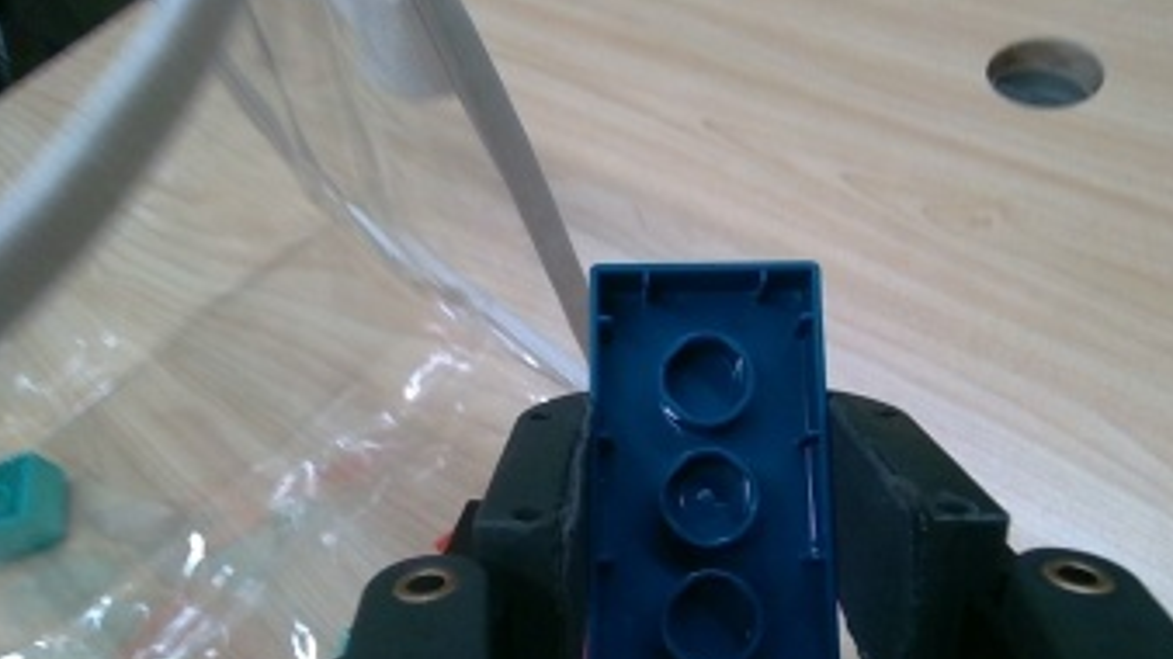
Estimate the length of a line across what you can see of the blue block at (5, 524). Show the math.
Physical span ≈ 3.8 cm
Endpoints: (5, 463), (5, 560)
Span in pixels = 560 - 463 = 97 px
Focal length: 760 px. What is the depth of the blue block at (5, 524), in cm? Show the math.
Depth = focal length × physical span / span in pixels = 760 × 3.8 / 97 = 29.8 cm
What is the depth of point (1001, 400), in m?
0.267
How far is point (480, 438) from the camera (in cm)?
29.3
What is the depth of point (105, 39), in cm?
49.8
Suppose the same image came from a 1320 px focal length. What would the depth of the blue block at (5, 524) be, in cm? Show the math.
Depth = focal length × physical span / span in pixels = 1320 × 3.8 / 97 = 51.7 cm
